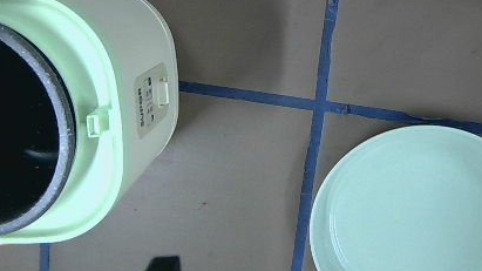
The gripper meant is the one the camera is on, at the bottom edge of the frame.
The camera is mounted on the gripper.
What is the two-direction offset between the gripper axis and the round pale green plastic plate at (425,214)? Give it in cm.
right: 10 centimetres; down: 10 centimetres

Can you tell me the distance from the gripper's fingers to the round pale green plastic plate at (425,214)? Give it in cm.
35 centimetres

